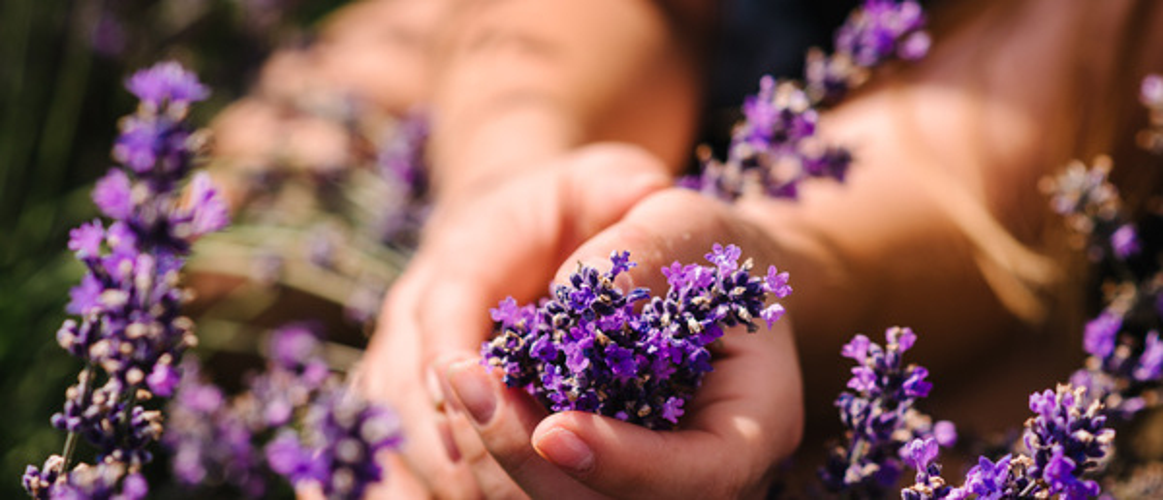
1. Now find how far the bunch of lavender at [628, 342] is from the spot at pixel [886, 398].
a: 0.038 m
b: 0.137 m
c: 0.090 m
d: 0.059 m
c
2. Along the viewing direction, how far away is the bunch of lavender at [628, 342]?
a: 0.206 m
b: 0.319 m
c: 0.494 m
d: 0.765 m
b
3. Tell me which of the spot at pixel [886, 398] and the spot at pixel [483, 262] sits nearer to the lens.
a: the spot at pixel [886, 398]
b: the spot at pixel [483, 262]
a
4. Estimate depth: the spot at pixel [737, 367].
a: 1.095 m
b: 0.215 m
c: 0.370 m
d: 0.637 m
c
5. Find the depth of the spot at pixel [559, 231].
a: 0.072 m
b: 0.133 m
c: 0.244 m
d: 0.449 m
d
